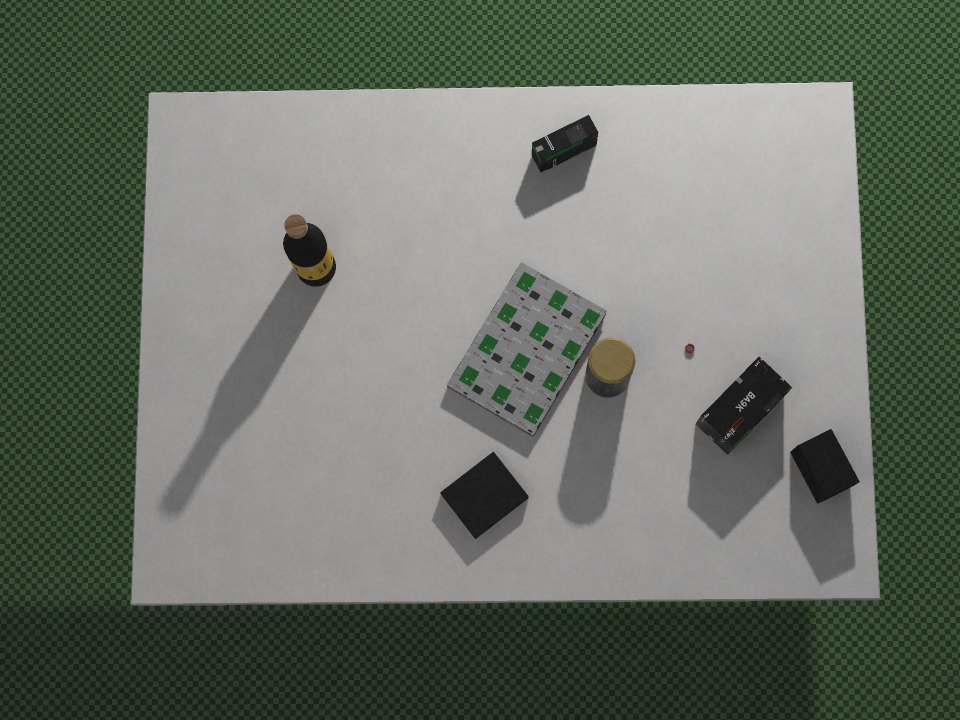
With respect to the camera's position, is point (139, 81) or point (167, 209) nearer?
point (167, 209)

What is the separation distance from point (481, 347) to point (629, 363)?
9.34 inches

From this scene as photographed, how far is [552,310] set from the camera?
2418 millimetres

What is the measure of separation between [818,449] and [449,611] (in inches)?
42.40

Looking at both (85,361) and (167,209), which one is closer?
(167,209)

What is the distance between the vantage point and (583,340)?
2408 millimetres

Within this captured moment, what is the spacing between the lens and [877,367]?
3250 mm

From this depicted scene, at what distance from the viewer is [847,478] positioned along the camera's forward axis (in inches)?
90.91

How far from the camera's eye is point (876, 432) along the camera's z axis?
10.581ft

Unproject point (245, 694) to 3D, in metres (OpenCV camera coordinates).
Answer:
(-0.452, 0.644, 3.158)

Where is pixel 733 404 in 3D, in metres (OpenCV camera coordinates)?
(0.360, 0.063, 2.326)

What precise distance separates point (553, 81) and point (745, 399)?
1.251m

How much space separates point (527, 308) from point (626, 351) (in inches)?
7.53

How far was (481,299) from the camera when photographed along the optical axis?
244.6cm

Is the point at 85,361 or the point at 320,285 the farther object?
the point at 85,361

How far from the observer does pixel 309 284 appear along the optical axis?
2448mm

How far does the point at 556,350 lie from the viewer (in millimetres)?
2406
